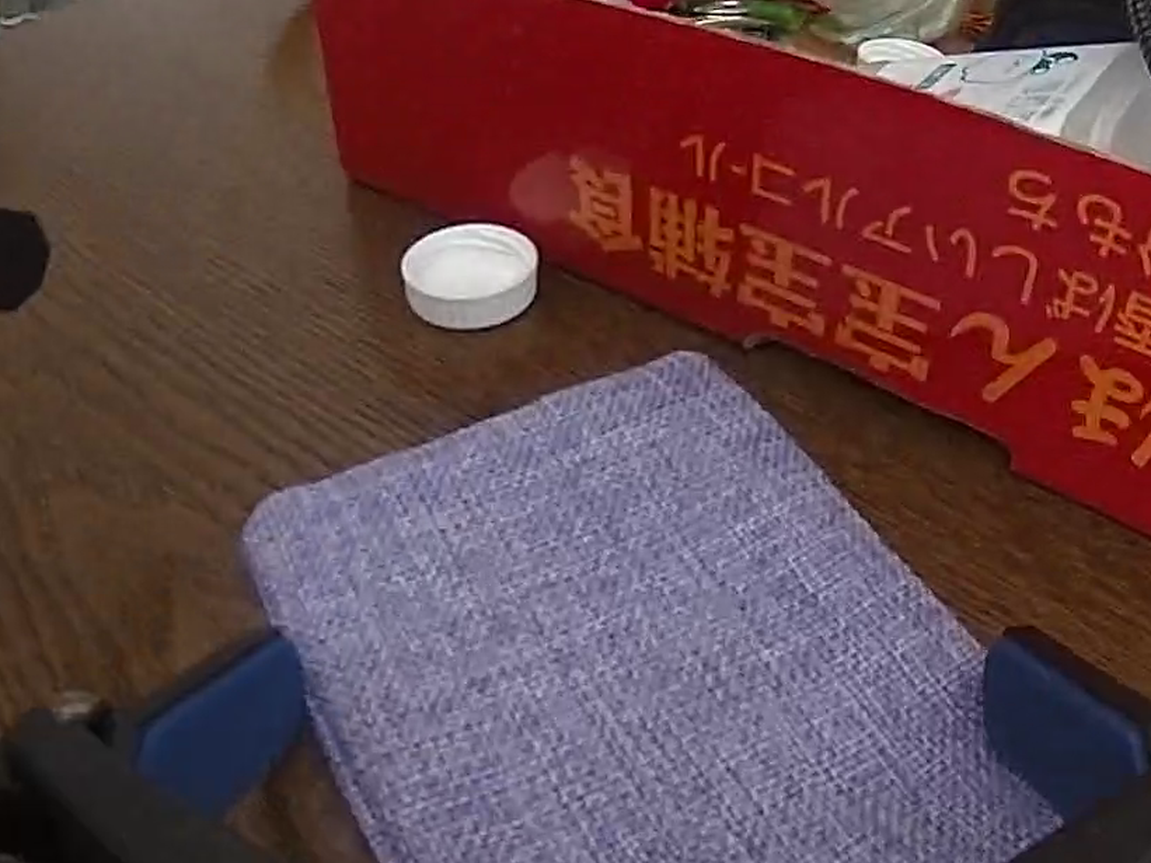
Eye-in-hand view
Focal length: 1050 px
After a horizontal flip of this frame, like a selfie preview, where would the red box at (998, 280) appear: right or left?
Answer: Left
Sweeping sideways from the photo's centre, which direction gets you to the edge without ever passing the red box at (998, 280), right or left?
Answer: Left
